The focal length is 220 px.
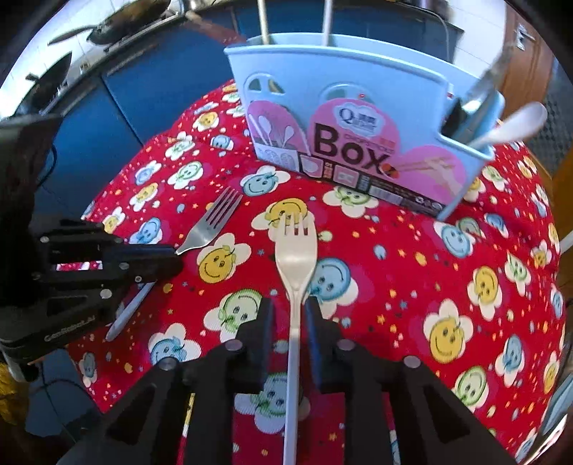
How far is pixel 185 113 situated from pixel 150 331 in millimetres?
319

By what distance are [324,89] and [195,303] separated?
0.157m

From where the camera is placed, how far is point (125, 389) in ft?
0.347

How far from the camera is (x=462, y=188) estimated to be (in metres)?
0.109

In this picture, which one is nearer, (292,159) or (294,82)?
(294,82)

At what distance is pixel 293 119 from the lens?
130mm

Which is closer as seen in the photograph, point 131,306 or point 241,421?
point 241,421

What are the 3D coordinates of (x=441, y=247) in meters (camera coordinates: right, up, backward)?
(0.109, 0.001, -0.128)

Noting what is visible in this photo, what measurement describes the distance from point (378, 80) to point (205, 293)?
0.540 ft

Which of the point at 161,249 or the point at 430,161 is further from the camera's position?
the point at 161,249

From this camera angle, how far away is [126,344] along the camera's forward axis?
12.4cm

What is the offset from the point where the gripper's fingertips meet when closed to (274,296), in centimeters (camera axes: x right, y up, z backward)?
(-0.9, 0.7, -0.1)

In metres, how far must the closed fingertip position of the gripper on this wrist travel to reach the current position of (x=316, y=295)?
0.019

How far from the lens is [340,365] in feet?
0.234

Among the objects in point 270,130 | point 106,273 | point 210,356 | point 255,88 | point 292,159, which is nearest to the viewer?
point 210,356

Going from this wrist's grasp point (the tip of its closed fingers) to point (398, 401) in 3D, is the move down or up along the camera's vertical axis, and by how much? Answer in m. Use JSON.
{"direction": "down", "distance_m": 0.017}

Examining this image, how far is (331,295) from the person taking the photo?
0.125m

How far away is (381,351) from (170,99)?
0.694m

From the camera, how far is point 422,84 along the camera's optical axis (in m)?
0.069

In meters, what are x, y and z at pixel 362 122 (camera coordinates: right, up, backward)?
(0.044, 0.075, -0.109)

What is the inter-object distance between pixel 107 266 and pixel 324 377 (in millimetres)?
127

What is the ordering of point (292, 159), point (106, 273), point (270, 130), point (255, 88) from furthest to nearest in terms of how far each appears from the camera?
point (292, 159), point (270, 130), point (255, 88), point (106, 273)

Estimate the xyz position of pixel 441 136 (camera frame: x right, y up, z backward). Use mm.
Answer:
(86, 62, -89)

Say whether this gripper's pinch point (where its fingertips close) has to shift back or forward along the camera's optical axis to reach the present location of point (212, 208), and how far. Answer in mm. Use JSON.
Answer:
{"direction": "forward", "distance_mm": 35}

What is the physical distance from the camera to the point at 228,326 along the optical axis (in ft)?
0.410

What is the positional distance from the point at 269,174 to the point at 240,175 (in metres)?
0.027

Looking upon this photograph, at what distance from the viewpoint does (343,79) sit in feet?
0.293
